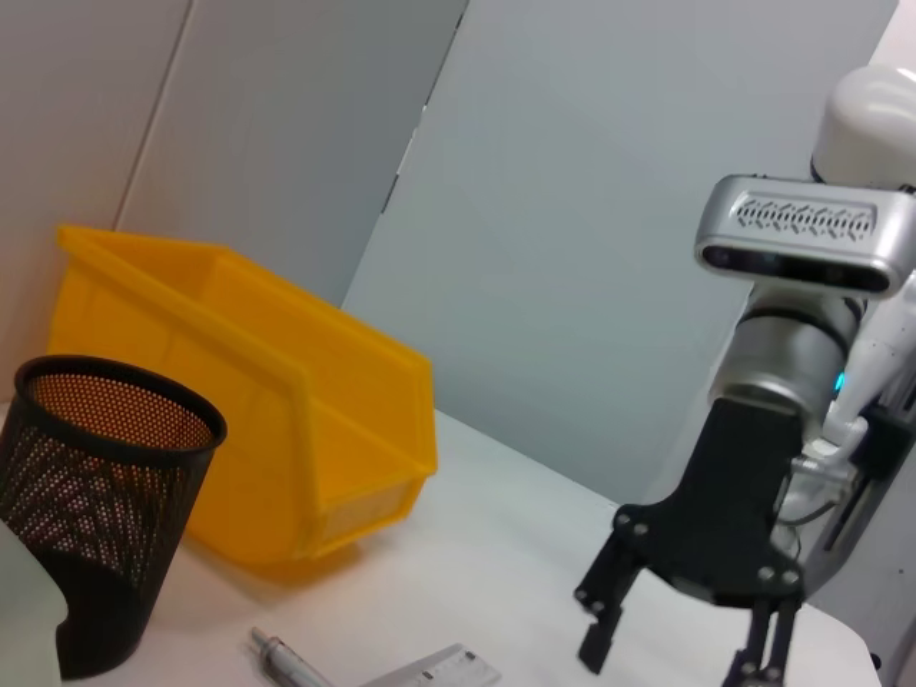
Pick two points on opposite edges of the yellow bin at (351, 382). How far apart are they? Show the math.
Physical size ≈ 23.8 cm
Edges: (56, 308), (412, 505)
Apparent size = √((412 − 56)² + (505 − 308)²) = 407 px
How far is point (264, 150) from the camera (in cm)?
66.6
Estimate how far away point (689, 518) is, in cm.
42.2
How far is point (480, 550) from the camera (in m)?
0.618
